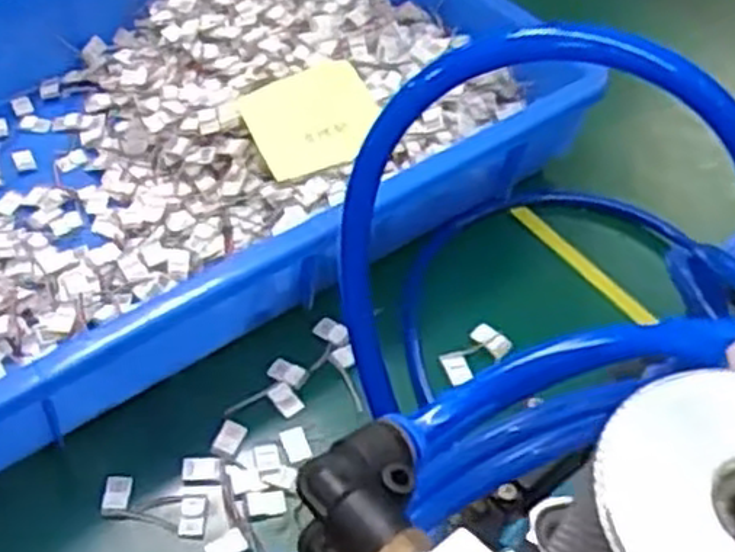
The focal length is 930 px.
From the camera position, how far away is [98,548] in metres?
0.426

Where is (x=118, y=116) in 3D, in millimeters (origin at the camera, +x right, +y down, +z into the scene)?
(-162, -104, 590)

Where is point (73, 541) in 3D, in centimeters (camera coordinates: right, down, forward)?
(-13.7, 12.3, 42.7)

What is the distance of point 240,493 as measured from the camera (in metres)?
0.449

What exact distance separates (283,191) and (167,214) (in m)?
0.073

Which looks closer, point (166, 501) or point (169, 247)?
point (166, 501)

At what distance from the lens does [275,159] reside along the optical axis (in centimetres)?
55.2

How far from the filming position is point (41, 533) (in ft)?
1.399

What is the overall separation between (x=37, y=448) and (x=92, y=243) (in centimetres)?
13.5

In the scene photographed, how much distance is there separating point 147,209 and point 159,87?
9.8 cm

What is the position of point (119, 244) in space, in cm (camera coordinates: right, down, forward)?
(-14.4, -1.8, 52.8)

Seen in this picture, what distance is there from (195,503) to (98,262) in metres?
0.155

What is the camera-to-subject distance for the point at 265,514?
44.3cm

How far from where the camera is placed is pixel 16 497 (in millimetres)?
434

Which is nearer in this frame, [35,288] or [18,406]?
[18,406]

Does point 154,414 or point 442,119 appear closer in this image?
point 154,414

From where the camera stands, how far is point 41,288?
50.4 cm

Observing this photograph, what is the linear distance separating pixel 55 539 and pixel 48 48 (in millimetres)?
352

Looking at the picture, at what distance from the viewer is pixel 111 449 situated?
45.3 centimetres

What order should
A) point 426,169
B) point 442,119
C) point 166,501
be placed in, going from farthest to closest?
point 442,119 > point 426,169 > point 166,501

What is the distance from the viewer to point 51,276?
1.669ft

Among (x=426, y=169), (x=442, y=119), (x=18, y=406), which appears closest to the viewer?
(x=18, y=406)

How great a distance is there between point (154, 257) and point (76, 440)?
0.374ft
